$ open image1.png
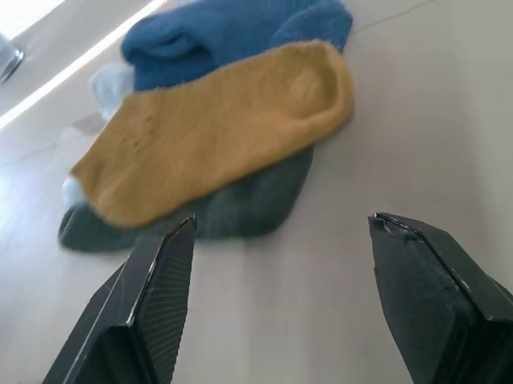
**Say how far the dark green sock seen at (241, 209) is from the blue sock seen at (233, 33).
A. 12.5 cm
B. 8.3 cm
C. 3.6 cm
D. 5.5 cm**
A. 12.5 cm

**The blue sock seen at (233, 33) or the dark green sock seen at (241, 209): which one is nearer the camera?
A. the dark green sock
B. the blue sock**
A. the dark green sock

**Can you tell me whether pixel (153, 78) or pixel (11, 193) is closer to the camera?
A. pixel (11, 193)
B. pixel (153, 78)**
B. pixel (153, 78)

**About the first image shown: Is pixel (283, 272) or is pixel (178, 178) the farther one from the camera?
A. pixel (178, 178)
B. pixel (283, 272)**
A. pixel (178, 178)

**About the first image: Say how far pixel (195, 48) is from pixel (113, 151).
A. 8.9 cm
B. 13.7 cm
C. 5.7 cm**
A. 8.9 cm

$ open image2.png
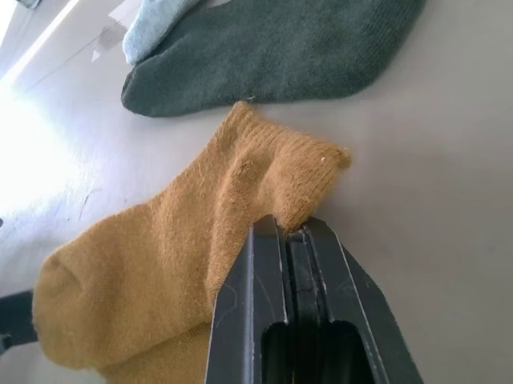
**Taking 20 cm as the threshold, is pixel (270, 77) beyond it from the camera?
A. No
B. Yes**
A. No

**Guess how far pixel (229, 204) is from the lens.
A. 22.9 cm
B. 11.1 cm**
B. 11.1 cm

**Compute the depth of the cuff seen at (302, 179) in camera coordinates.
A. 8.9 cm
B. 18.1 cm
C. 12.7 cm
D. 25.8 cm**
A. 8.9 cm

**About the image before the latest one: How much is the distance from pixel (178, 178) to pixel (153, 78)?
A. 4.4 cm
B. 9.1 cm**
B. 9.1 cm

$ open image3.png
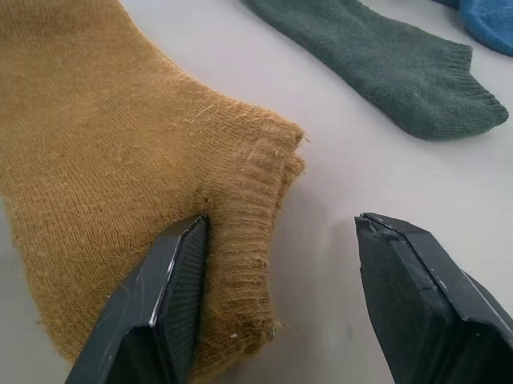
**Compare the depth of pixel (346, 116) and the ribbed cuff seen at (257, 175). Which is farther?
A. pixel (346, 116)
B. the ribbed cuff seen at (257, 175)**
A. pixel (346, 116)

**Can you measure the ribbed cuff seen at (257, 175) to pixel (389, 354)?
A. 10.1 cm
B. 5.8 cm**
B. 5.8 cm

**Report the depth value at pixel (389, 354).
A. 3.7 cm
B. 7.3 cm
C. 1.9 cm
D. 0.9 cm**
B. 7.3 cm

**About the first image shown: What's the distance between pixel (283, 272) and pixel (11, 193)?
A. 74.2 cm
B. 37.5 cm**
B. 37.5 cm

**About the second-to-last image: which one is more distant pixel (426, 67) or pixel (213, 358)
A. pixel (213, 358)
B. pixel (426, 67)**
B. pixel (426, 67)

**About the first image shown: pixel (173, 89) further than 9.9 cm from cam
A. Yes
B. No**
A. Yes

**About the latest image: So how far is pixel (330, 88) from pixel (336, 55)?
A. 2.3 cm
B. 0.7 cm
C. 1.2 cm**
A. 2.3 cm

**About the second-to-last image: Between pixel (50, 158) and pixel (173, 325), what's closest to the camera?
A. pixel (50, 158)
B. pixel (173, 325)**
B. pixel (173, 325)

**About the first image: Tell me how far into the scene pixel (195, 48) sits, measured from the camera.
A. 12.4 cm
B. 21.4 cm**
B. 21.4 cm

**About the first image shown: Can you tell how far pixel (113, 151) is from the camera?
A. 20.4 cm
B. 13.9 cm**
A. 20.4 cm

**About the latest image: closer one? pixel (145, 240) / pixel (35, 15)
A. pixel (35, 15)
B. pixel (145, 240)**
B. pixel (145, 240)

